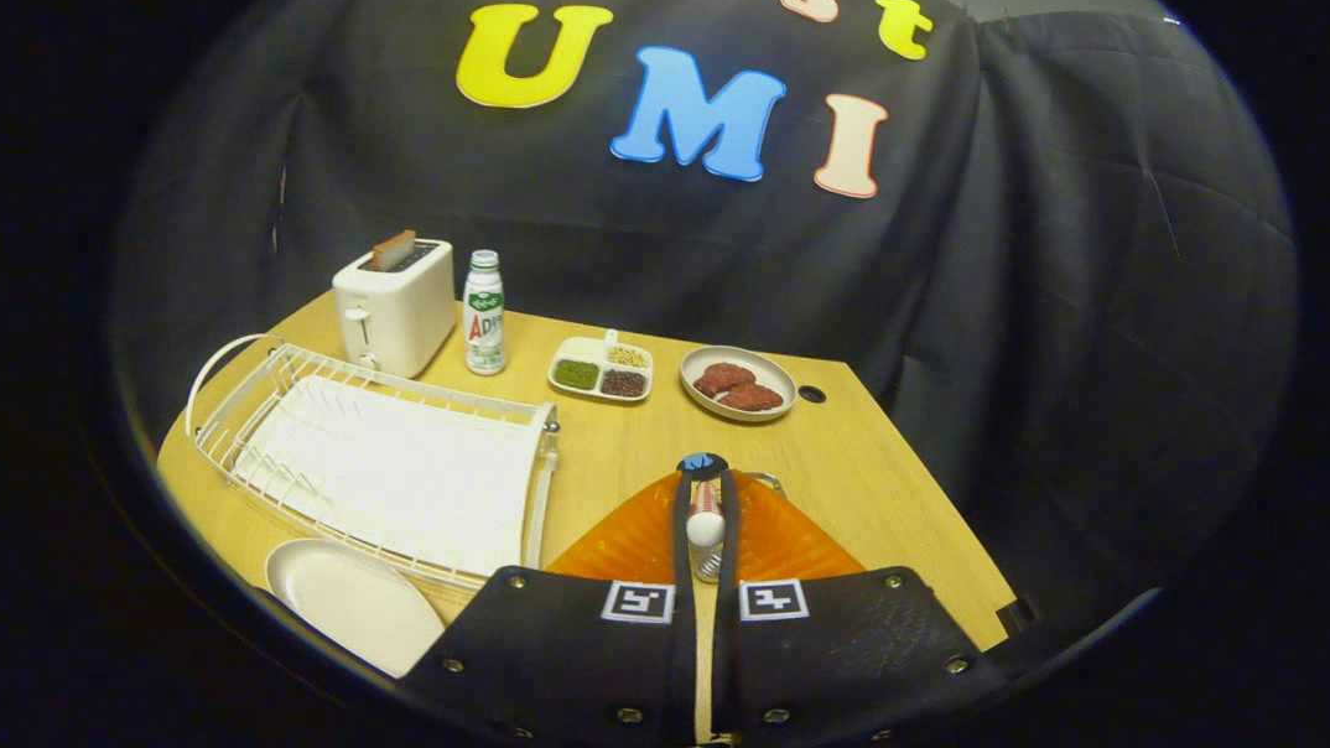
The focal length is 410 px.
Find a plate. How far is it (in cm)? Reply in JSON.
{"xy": [716, 353], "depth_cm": 70.8}
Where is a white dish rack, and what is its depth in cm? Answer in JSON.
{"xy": [385, 458], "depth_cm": 30.8}
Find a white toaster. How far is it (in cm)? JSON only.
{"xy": [396, 304], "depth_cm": 38.7}
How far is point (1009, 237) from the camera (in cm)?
78.5
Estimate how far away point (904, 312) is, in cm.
103.6
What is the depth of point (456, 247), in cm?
75.1
